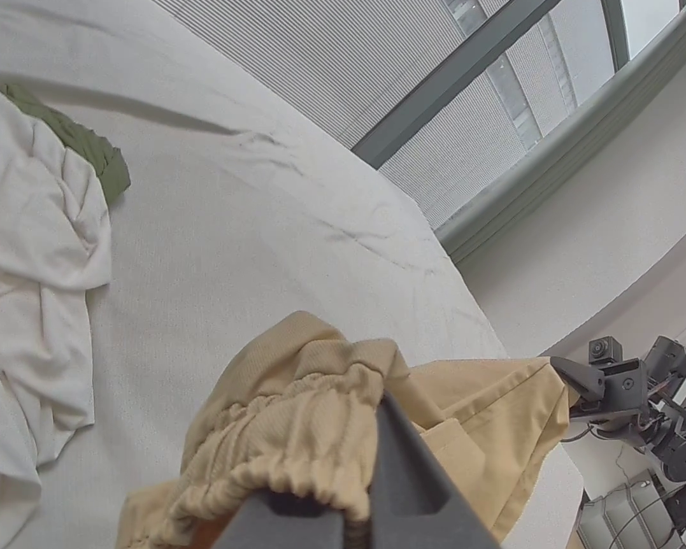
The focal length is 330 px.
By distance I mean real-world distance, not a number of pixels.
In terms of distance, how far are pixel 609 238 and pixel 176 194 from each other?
2.19 meters

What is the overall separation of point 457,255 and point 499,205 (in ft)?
1.36

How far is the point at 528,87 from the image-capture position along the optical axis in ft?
4.47

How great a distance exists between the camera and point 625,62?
4.547ft

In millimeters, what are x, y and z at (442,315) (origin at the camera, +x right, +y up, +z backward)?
(254, -109, -836)

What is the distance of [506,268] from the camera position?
6.563 feet

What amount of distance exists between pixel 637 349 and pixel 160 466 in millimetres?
2675

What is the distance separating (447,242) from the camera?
6.421 ft

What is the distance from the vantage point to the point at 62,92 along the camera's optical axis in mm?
279

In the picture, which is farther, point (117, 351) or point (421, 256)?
point (421, 256)

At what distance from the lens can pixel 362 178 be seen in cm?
115.1

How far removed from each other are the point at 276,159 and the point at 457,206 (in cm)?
150.3

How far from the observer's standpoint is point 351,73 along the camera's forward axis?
1189 mm

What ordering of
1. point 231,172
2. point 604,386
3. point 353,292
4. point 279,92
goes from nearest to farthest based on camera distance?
point 604,386, point 231,172, point 353,292, point 279,92

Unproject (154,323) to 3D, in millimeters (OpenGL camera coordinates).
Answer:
(-160, -46, -263)

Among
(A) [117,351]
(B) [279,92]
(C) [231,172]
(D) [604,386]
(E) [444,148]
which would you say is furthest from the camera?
(E) [444,148]

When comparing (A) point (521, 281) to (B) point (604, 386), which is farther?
(A) point (521, 281)

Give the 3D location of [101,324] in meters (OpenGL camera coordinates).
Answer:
(-0.186, -0.045, -0.224)

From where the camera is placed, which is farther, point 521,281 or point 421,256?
point 521,281

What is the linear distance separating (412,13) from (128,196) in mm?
1312

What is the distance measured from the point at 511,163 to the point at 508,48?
0.74 meters

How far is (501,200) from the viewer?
1.80 meters

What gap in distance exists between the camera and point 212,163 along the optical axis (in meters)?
0.46
